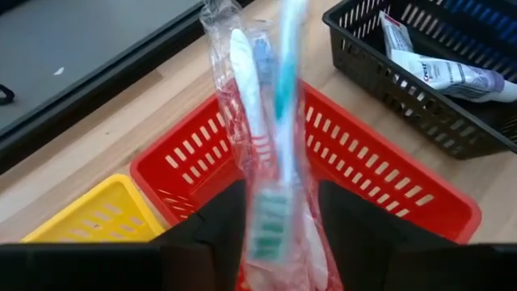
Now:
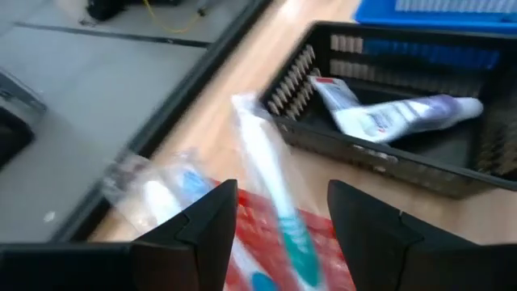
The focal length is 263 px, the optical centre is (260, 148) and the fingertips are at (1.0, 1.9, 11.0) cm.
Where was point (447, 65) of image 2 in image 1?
[514, 45]
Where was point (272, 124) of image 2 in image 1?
[329, 39]
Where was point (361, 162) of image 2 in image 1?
[395, 100]
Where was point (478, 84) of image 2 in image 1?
out of view
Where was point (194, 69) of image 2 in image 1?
out of view
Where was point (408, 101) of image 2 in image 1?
[461, 64]
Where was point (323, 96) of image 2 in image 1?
[385, 33]
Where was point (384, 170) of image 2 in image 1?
[409, 114]
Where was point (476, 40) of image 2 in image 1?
out of view
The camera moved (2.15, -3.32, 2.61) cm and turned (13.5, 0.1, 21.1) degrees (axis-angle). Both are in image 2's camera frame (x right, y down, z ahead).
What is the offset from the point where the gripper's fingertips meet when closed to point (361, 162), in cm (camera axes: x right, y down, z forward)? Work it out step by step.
In image 1: (395, 100)
Lens distortion: small
Corrected for the turn = (395, 100) rotated by (-13.5, -0.1, -21.1) degrees = (375, 118)
Shift in y = 118 - 162 = -44 px
Pixels from centre = 118 - 148 = -30 px
Depth = (focal length * move down - pixels from centre * move ahead) / shift = (263 * (-3.32) - (-30) * 2.61) / (-44) = (-873.16 - (-78.3)) / (-44) = -794.86 / (-44) = 18.1 cm
Right of the camera = (x - centre x) * depth / focal length = (361 - 260) * 18.1 / 263 = 7.0 cm
Down from the camera = (y - centre y) * depth / focal length = (162 - 148) * 18.1 / 263 = 1.0 cm
From the fingertips = (right, down, depth) - fingertips = (7.0, 1.0, 18.1) - (1.0, 1.9, 11.0) = (6.0, -0.9, 7.1) cm
Between the fingers? no
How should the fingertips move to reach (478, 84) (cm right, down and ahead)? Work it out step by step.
In image 1: out of view, so can't triangulate
Estimated depth ~ 18.7 cm
Right of the camera ~ 15.7 cm
Down from the camera ~ -4.6 cm
From the fingertips = (right, down, depth) - fingertips = (15.7, -4.6, 18.7) - (1.0, 1.9, 11.0) = (14.7, -6.5, 7.7) cm
Between the fingers? no
